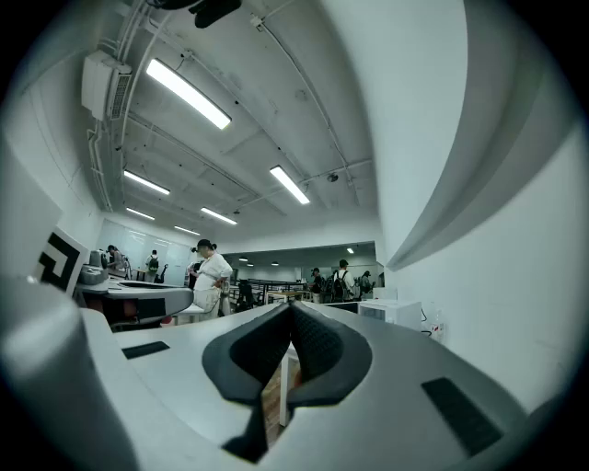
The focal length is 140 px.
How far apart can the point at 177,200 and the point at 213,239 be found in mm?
2785

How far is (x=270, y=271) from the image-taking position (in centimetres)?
609.5

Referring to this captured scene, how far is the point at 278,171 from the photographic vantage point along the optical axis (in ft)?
6.784

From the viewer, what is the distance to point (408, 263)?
1.362m

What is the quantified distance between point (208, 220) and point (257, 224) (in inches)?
110.01

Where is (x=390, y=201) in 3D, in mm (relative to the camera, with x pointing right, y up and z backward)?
(1021, 342, -1277)

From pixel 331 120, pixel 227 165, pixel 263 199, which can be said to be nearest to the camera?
pixel 331 120

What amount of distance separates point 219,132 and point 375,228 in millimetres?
3768

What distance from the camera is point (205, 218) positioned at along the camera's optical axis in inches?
230.95

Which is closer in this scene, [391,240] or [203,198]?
[391,240]

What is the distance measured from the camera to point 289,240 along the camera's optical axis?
4.294m

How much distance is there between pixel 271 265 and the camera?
20.153ft

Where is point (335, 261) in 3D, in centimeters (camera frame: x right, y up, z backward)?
(165.1, -111.1, -530.9)

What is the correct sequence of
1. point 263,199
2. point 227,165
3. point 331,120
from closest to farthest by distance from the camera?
point 331,120 → point 227,165 → point 263,199

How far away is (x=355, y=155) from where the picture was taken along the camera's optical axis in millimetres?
1955

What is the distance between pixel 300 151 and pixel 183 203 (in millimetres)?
5034

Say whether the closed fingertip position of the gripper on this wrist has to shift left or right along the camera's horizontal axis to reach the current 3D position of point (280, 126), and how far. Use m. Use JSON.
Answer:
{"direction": "left", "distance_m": 0.187}

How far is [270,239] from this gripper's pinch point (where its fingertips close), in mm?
4677

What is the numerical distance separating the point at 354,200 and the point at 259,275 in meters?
5.103

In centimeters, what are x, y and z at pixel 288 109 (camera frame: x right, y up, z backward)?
(-6.5, 165.9, -149.5)

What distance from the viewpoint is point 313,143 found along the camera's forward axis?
78.68 inches

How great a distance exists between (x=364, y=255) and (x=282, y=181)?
15.879 ft

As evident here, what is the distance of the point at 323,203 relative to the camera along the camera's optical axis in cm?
373.7

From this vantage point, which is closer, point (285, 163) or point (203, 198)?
point (285, 163)

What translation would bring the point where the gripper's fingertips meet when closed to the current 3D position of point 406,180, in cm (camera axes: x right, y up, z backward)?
(67.3, 36.5, -55.8)

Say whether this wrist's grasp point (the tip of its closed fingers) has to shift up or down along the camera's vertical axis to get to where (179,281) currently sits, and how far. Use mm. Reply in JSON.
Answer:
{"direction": "down", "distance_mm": 2116}
